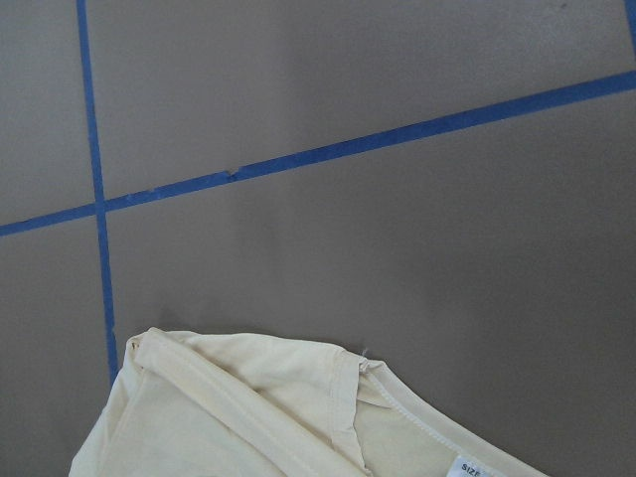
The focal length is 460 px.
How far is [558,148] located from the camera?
26.0 centimetres

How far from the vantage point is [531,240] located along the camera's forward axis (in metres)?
0.263

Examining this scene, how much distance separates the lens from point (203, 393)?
1.064 ft

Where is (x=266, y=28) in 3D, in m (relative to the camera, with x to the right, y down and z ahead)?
(-0.038, -0.150, 0.330)

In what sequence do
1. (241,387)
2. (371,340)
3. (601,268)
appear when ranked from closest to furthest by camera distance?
(601,268) → (371,340) → (241,387)

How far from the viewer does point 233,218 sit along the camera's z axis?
0.333m

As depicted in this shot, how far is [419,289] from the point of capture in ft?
0.935

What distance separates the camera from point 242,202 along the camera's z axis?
33.1 centimetres

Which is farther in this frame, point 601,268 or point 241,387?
point 241,387

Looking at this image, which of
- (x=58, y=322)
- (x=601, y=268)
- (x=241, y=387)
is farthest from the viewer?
(x=58, y=322)

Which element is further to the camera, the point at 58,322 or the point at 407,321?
the point at 58,322

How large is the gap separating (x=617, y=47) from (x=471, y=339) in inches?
7.17

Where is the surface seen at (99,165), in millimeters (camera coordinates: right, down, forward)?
(-184, -60, 384)

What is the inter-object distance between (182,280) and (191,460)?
0.131 meters

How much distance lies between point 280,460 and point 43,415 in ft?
0.760

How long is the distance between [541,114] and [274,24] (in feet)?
0.623

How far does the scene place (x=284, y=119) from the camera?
1.055 ft

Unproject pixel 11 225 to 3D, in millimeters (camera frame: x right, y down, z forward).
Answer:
(-283, -11, 422)

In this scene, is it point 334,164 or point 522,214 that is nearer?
point 522,214

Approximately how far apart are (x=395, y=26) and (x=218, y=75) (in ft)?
0.438

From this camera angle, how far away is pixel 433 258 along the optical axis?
0.928 feet

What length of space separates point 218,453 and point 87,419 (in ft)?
0.429

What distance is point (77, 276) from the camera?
38.8 centimetres
